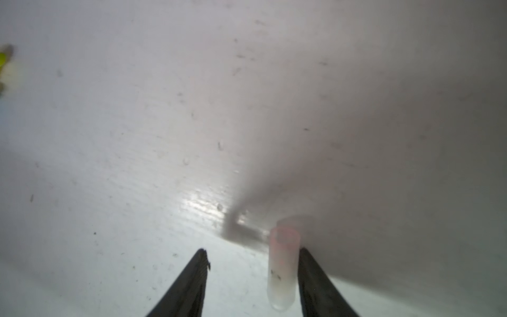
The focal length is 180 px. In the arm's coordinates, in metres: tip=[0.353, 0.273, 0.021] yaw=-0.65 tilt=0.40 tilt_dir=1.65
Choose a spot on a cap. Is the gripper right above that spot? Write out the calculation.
Cap: at (282, 269)
Where the gripper would land: (255, 245)
Error right in the picture: about 0.017 m
Error up in the picture: about -0.006 m
Picture right, in the arm's axes = (cos(yaw), sin(yaw)) = (cos(-0.65), sin(-0.65)) = (0.796, -0.605)
Picture up, in the arm's axes = (-sin(yaw), cos(yaw)) = (0.605, 0.796)
Move = error right * picture right + error up * picture up = 0.017 * (0.796, -0.605) + (-0.006) * (0.605, 0.796) = (0.010, -0.015) m
Goal = tip + move = (0.353, 0.273) + (0.010, -0.015) = (0.363, 0.258) m
Length of the move = sqrt(0.010^2 + (-0.015)^2) = 0.018 m
Lined up (within 0.02 m)? 0.018 < 0.02, so yes
